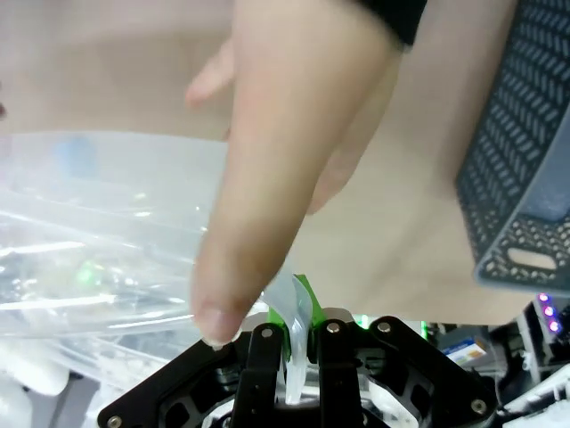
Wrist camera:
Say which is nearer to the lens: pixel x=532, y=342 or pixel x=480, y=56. pixel x=480, y=56
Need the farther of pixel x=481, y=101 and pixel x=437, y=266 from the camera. pixel x=437, y=266
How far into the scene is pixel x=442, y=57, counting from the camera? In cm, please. 24.4
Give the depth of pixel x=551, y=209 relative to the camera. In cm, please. 32.4
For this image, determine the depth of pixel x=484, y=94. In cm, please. 25.8
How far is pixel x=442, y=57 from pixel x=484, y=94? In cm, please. 6.0
